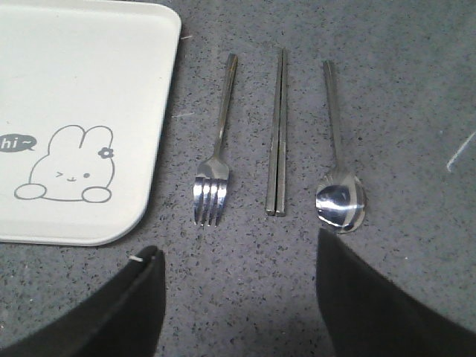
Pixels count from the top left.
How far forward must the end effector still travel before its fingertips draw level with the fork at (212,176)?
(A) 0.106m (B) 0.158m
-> (B)
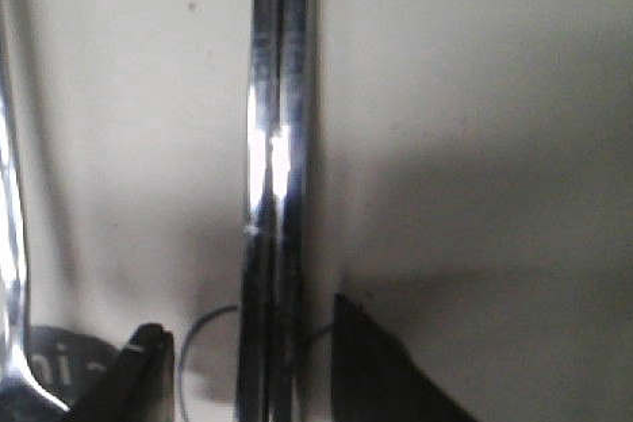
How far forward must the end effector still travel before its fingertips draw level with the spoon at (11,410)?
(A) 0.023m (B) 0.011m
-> (B)
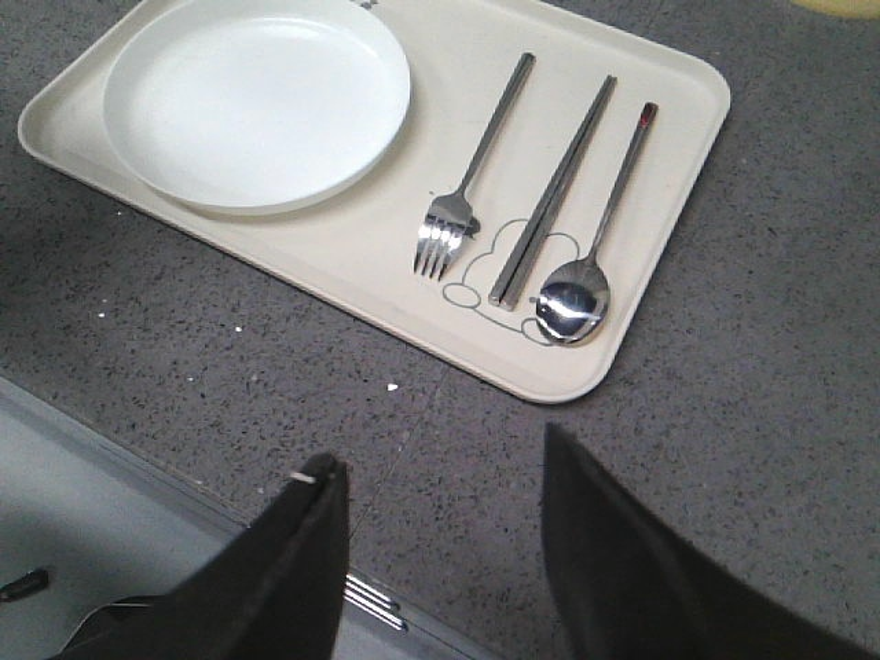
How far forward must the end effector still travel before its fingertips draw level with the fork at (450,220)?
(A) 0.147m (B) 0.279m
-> (B)
